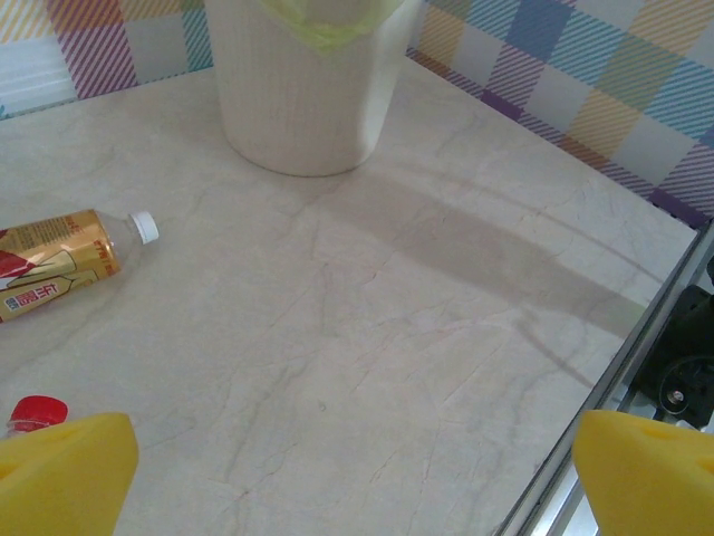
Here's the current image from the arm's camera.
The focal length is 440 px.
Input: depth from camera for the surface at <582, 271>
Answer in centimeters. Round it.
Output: 54
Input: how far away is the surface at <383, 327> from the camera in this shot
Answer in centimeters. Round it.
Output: 44
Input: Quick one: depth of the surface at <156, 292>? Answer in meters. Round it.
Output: 0.42
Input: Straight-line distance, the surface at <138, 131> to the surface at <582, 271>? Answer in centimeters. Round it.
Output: 60
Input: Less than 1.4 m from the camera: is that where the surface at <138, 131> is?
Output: yep
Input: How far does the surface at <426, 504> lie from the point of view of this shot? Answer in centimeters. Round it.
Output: 34
